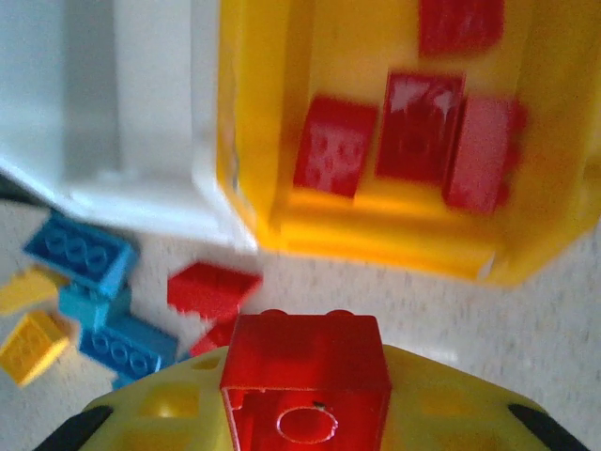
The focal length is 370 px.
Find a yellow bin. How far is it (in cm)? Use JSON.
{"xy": [286, 51], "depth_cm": 15.5}
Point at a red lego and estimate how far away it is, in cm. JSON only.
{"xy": [339, 126], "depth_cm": 17.3}
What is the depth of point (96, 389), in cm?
29.4
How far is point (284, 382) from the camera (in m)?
0.067
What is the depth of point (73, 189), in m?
0.193
